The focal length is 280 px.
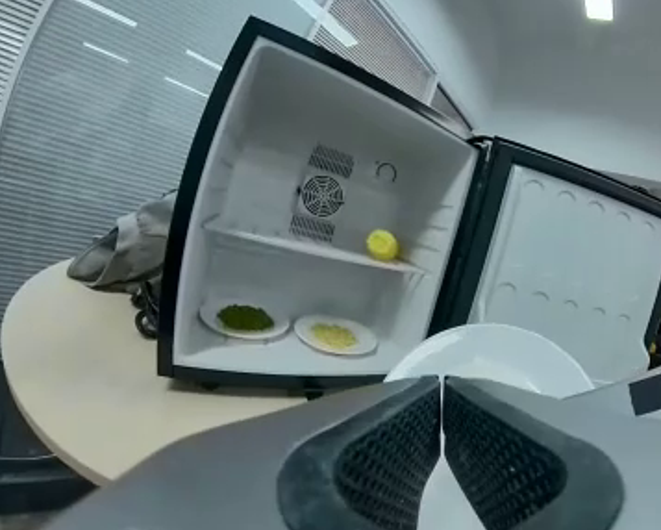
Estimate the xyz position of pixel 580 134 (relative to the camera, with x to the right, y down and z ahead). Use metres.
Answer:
(2.273, -1.253, 1.742)

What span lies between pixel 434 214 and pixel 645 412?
44.2 cm

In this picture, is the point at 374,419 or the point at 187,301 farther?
the point at 187,301

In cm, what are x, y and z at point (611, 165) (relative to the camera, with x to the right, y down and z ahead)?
(245.5, -88.6, 155.4)

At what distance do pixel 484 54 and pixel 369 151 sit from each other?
8.985 ft

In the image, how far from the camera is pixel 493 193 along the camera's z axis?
369 mm

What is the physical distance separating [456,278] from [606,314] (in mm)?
279

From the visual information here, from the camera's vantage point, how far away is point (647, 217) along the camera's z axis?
10.55 inches

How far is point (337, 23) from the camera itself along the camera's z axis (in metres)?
1.31

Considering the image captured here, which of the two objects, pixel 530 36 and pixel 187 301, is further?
pixel 530 36

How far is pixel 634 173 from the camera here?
4.635 ft

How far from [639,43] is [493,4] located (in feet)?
5.13

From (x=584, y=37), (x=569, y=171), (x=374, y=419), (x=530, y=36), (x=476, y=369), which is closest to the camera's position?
(x=374, y=419)

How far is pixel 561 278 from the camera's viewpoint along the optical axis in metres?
0.35

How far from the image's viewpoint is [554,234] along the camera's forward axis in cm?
34.5

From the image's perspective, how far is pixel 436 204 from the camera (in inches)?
18.77

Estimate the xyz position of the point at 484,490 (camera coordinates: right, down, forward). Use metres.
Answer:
(0.044, 0.078, 0.072)

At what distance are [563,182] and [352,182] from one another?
0.41 m

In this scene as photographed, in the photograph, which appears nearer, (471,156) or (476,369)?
(476,369)

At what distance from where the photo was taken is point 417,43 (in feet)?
5.30

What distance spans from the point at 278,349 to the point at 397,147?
0.42 metres

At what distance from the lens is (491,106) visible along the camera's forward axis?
95.41 inches

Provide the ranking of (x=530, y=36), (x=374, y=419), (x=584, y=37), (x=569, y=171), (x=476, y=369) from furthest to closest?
(x=530, y=36) > (x=584, y=37) > (x=569, y=171) > (x=476, y=369) > (x=374, y=419)
